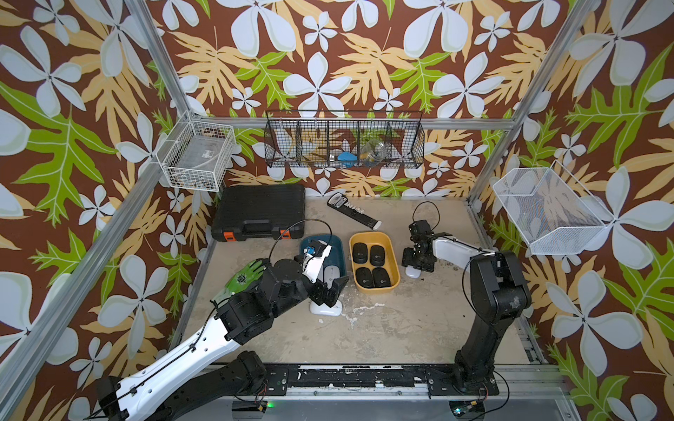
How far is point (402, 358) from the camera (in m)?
0.80
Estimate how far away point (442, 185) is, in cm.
121.5
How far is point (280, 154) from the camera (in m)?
1.07
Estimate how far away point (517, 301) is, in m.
0.52
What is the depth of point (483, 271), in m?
0.53
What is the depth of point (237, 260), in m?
1.02
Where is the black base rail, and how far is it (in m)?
(430, 379), 0.754 m
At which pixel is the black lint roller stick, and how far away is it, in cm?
(337, 200), 120.9 cm
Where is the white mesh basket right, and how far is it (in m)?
(547, 206), 0.822 m
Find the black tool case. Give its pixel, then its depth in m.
(243, 211), 1.080 m
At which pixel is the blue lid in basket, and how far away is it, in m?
(347, 159), 0.956 m
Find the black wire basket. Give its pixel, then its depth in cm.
(298, 139), 97.8 cm
